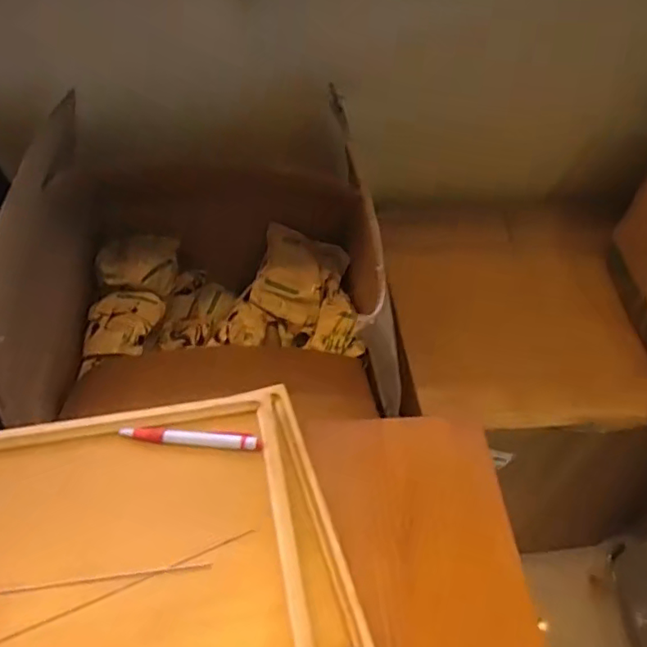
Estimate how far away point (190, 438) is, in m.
0.513
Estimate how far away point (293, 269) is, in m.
1.026
